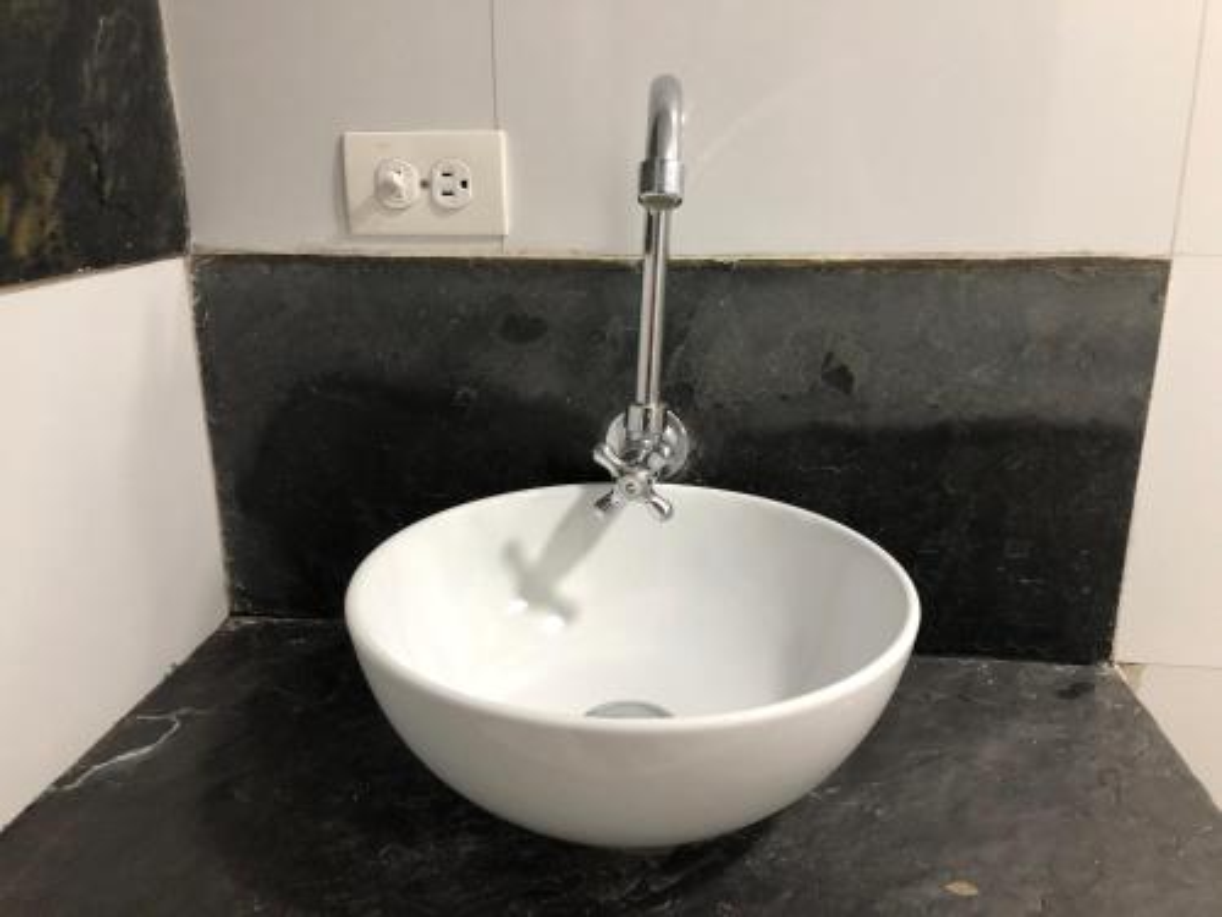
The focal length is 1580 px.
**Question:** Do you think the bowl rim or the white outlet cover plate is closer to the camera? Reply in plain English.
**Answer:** The bowl rim.

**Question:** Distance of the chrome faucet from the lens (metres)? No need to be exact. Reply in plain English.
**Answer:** Roughly 1.06 metres from the viewpoint.

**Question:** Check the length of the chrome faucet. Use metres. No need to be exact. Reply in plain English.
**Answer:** Estimated 0.29 metres.

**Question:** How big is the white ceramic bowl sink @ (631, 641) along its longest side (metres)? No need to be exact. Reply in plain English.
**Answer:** About 0.36 metres.

